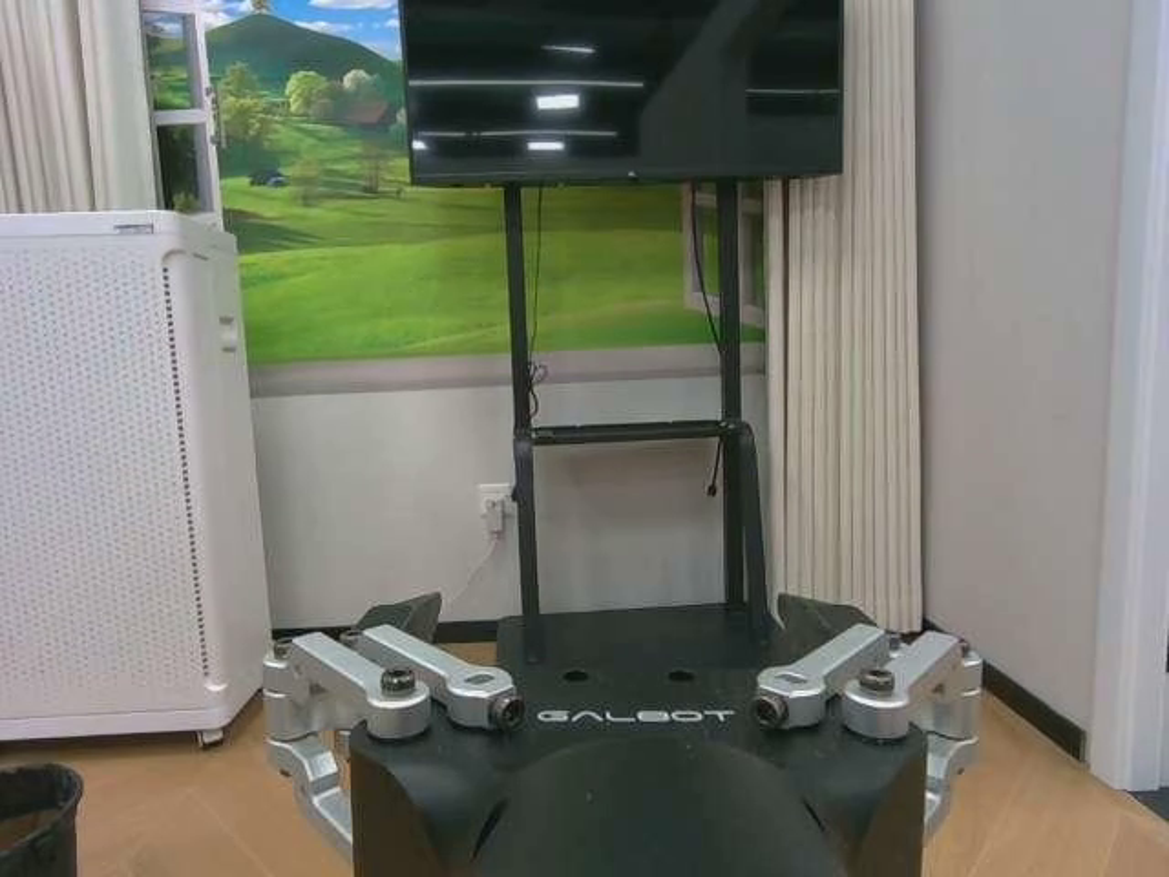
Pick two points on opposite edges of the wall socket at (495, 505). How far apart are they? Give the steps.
True size ≈ 13.5 cm
Opposite edges: (495, 485), (495, 536)
Size in pixels = 536 − 485 = 51 px
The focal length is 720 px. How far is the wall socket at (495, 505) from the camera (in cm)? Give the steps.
Depth = focal length × true size / size in pixels = 720 × 13.5 / 51 = 190.6 cm
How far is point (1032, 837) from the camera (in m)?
1.12
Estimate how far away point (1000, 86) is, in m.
1.45
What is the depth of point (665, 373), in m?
1.89
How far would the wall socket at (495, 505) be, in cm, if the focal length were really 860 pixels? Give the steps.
Depth = focal length × true size / size in pixels = 860 × 13.5 / 51 = 227.6 cm
